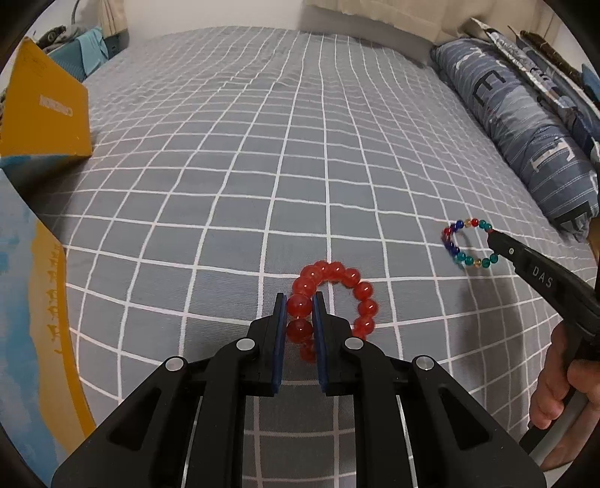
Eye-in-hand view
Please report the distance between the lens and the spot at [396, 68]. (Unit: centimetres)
roughly 56.9 cm
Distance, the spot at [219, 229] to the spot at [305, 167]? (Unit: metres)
roughly 0.116 m
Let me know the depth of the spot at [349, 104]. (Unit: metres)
roughly 0.371 m
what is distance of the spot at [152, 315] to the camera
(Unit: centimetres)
roughly 13.1 cm
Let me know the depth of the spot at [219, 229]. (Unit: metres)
roughly 0.176 m
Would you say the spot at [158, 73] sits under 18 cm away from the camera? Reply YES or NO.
NO
